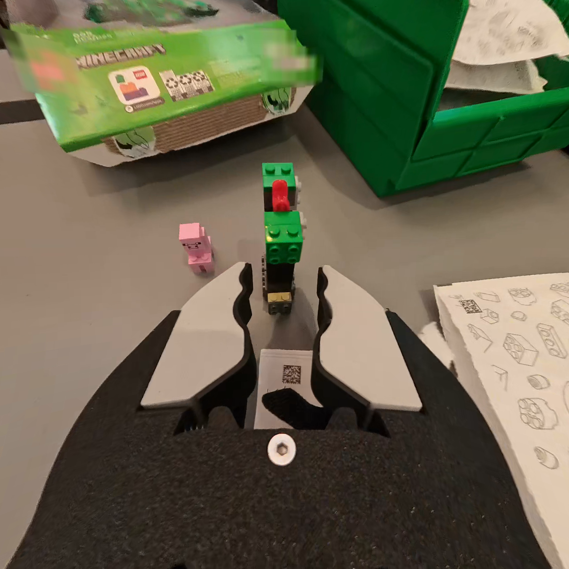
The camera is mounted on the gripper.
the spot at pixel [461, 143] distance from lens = 0.18 m.
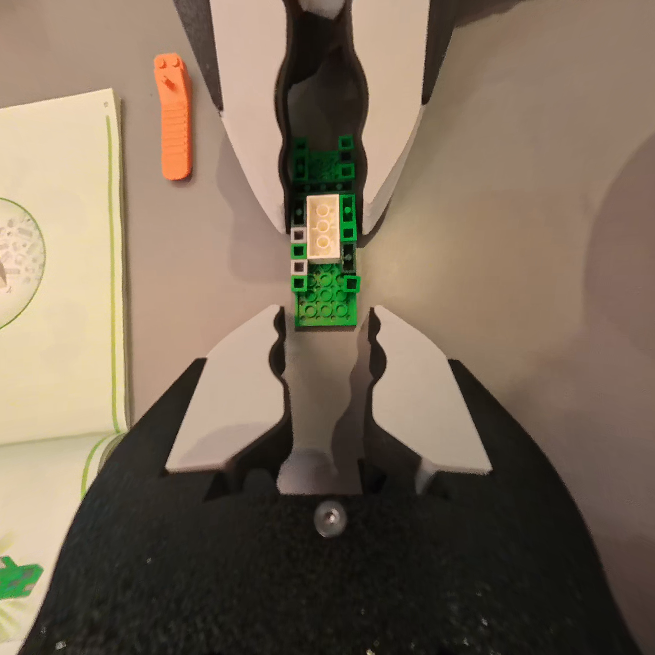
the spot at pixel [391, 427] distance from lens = 0.07 m.
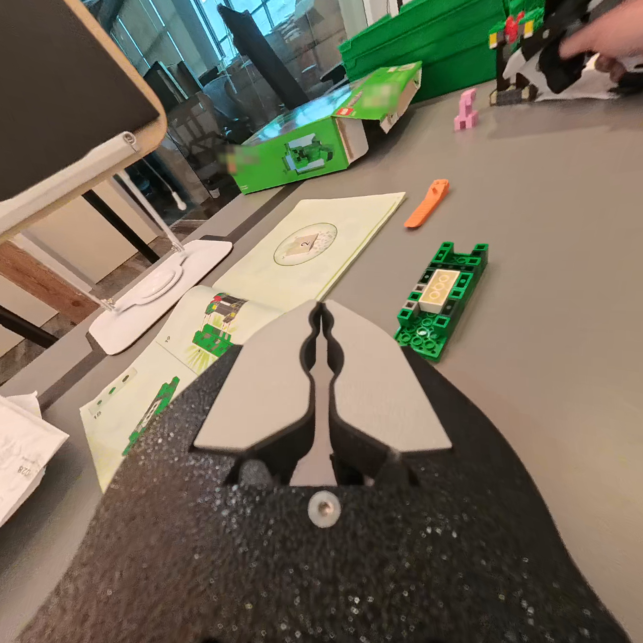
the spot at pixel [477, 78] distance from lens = 0.45 m.
